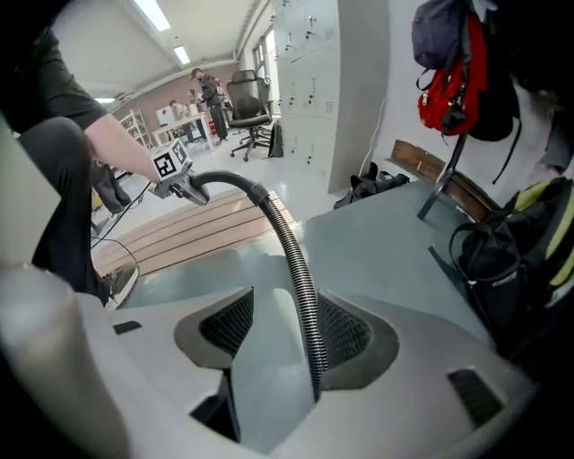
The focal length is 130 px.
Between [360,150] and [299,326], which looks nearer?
[299,326]

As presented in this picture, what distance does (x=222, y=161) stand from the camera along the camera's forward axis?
176.3cm

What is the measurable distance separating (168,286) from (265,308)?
0.28 meters

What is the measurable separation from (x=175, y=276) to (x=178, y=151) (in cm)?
32.8

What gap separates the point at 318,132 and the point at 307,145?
0.20 meters

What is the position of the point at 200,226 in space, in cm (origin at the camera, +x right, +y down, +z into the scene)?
(-39.5, 0.6, 58.8)

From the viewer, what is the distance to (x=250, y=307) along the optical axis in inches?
3.58

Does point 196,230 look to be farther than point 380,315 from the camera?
Yes

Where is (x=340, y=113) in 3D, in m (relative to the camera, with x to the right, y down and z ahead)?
(0.322, -0.634, 0.607)

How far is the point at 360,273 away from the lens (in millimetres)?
283

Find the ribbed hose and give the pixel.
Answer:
(293, 255)

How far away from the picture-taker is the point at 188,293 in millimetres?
274

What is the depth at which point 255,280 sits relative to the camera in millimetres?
296

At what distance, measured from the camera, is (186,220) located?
66.2 centimetres

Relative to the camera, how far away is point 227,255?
1.139ft

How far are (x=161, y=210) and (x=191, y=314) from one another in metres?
1.64

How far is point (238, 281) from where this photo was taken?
0.29m
